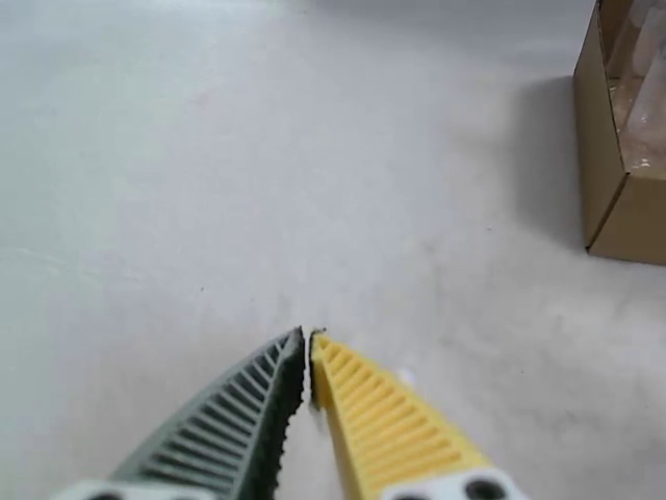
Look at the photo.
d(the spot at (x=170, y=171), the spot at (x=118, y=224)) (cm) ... 5
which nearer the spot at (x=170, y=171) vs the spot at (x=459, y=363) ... spot at (x=459, y=363)
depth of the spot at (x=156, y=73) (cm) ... 43
